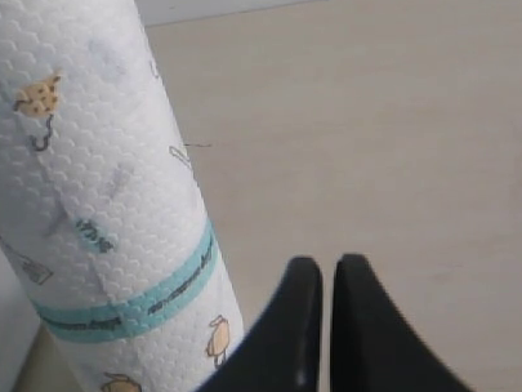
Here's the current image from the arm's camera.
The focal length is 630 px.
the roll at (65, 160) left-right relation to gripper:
left
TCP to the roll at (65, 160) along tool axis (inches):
4.1
